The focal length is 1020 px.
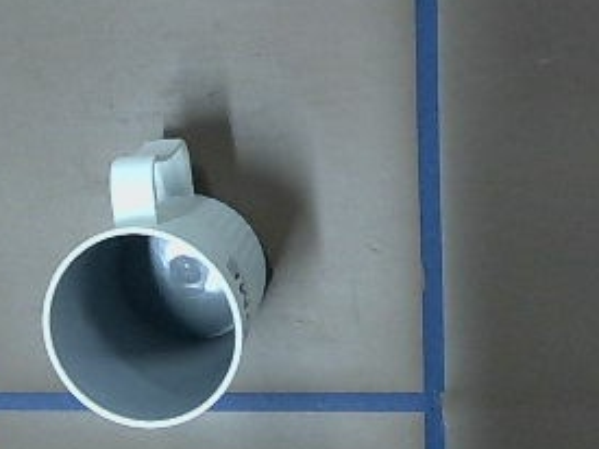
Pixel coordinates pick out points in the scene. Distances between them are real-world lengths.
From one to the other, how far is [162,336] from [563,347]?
0.189 metres

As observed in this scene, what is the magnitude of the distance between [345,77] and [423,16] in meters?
0.044

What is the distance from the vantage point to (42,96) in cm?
48.3

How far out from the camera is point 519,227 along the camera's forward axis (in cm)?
47.1

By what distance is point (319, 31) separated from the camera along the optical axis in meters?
0.459

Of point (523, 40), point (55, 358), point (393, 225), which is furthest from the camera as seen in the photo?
point (393, 225)

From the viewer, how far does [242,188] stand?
483mm

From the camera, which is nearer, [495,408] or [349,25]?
[349,25]

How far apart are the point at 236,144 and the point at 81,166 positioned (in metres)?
0.077

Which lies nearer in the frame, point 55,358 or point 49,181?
point 55,358

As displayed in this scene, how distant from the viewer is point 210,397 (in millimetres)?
421

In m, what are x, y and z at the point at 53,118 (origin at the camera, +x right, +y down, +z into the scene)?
(-0.118, -0.051, 0.485)

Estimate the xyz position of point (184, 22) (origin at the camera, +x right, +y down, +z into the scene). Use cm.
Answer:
(-5.3, -9.3, 46.5)

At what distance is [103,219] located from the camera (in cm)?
49.7

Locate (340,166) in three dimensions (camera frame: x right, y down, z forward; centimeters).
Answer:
(1.9, -2.7, 47.4)

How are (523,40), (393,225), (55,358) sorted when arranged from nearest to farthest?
1. (55,358)
2. (523,40)
3. (393,225)

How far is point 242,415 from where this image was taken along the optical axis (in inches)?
20.26

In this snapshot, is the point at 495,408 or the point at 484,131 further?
the point at 495,408

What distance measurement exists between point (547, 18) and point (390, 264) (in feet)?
0.435

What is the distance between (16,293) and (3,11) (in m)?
0.140

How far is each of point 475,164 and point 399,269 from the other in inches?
2.41

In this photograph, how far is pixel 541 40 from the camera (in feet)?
1.471

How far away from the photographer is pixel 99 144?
0.486 metres
